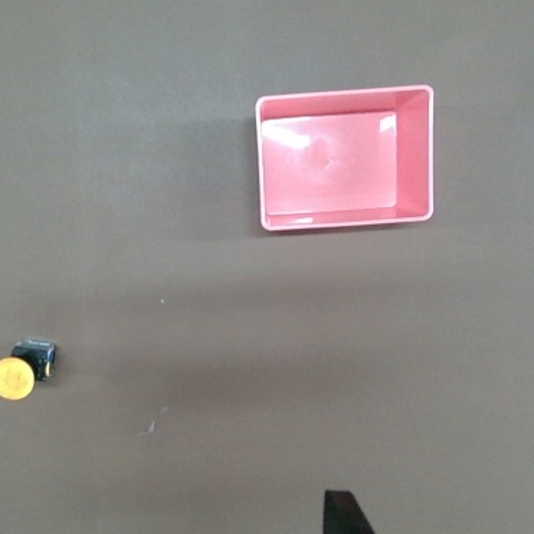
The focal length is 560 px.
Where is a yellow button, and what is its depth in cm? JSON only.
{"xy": [12, 374], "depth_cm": 49.5}
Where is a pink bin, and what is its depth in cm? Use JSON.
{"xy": [344, 154], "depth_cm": 52.7}
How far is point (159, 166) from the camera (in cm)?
53.5
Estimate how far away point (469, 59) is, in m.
0.511
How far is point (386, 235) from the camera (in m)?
0.542
